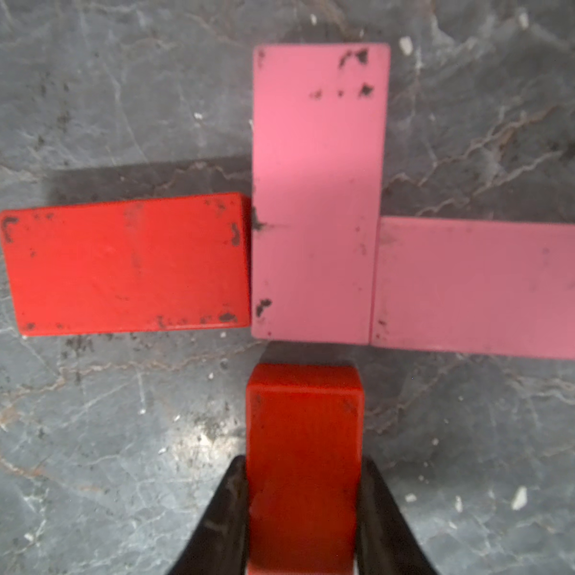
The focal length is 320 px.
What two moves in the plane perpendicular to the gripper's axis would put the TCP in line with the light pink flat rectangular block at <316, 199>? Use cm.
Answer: right: 0.2 cm and up: 7.2 cm
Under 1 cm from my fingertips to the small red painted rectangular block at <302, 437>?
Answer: no
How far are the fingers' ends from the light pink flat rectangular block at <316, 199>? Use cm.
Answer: roughly 7.3 cm
